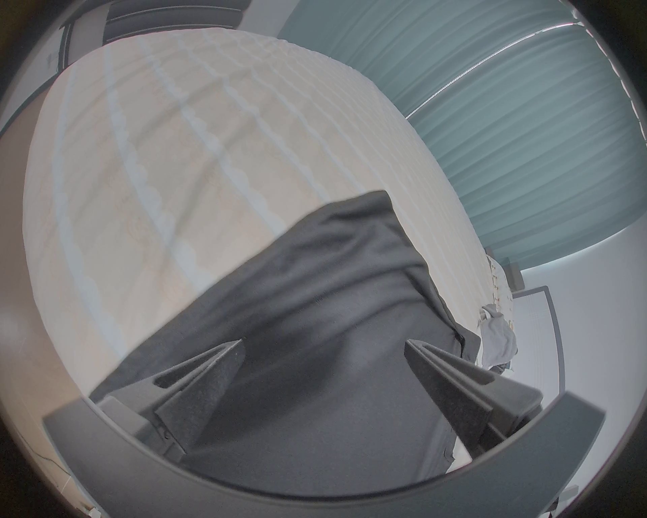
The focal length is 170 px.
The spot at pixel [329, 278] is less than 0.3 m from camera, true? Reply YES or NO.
YES

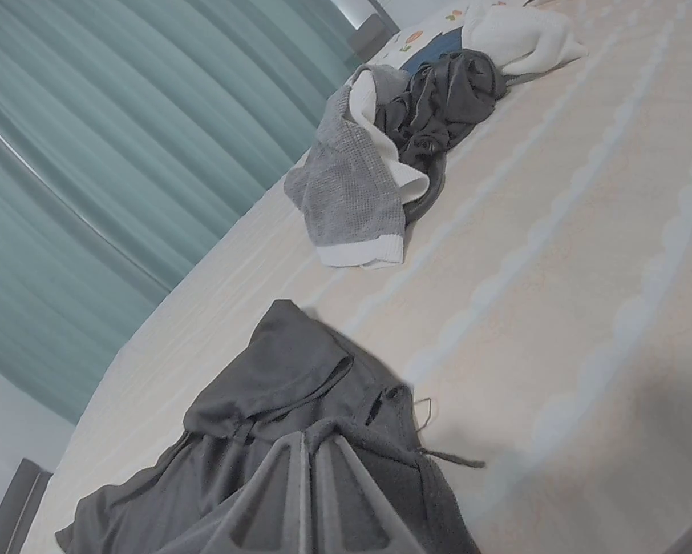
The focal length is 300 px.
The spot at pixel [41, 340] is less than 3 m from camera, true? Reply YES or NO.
YES

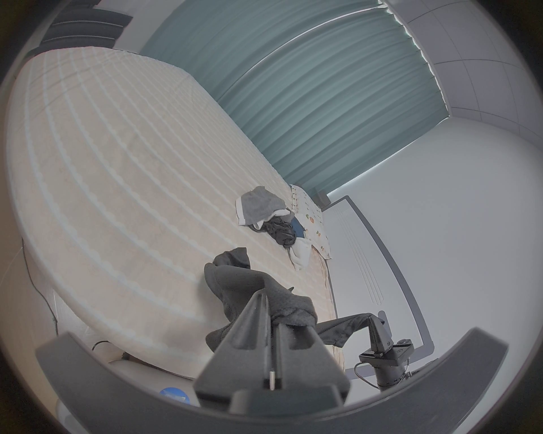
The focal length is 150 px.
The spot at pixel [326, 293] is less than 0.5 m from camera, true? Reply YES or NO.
NO

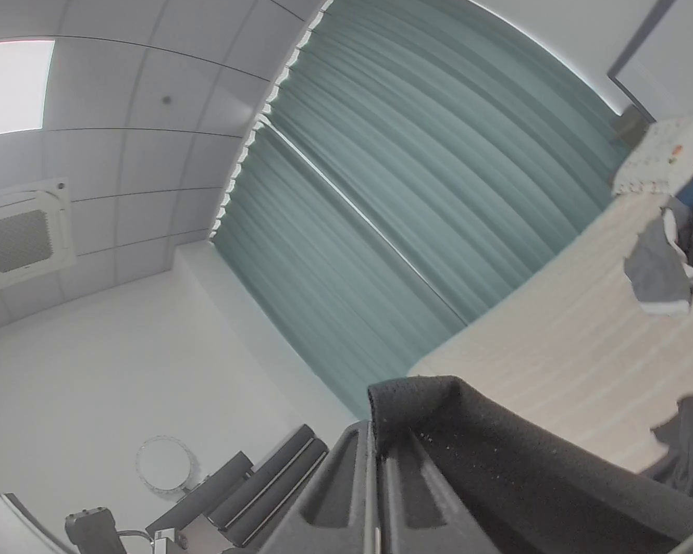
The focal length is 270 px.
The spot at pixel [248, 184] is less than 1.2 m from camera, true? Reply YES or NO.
NO

